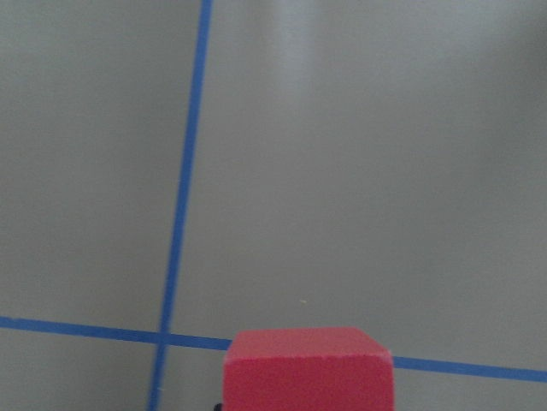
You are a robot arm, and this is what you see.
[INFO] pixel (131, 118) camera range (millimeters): 348
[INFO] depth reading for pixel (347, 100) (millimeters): 347
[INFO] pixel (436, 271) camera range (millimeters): 346
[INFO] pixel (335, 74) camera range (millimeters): 347
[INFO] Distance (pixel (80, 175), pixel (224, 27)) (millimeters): 181
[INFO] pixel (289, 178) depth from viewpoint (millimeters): 347
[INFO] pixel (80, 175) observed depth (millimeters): 348
